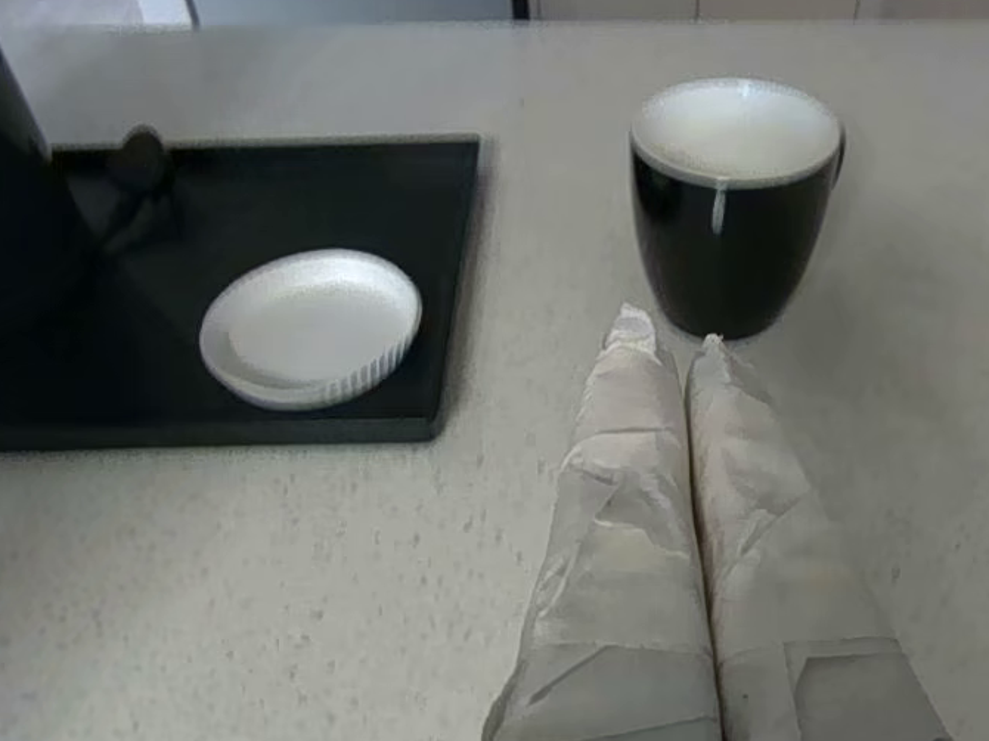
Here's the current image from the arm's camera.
If the small white saucer at <309, 325> were nudged away from the picture's centre line, which way would it travel, right or left?
Answer: left
Compared with the left side of the image, does the right side show more or less of the black cup?
Answer: more
From the middle of the image, which direction, right or left, should a sideways sweep go so that it meets the small white saucer at <309, 325> on its way to the border?
Answer: left
If the camera turned toward the black cup and badly overshot, from which edge of the view would the black cup leave, left or right?
Answer: left
